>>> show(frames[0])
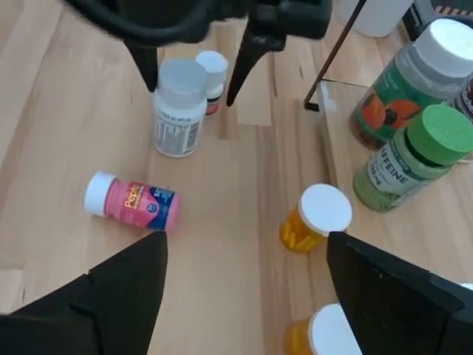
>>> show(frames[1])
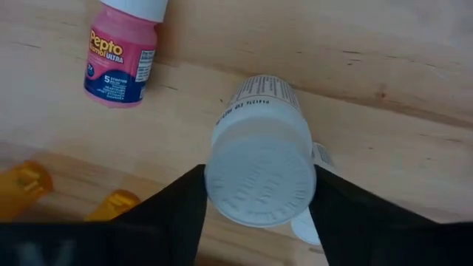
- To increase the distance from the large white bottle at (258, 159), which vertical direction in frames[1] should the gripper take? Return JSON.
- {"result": "down"}
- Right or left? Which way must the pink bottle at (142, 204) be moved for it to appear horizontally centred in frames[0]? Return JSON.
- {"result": "right"}
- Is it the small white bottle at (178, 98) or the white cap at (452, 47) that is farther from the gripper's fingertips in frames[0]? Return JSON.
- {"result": "white cap"}
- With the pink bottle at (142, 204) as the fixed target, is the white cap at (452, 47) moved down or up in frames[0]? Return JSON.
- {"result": "down"}
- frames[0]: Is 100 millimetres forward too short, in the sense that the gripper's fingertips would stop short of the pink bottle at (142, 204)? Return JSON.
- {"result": true}
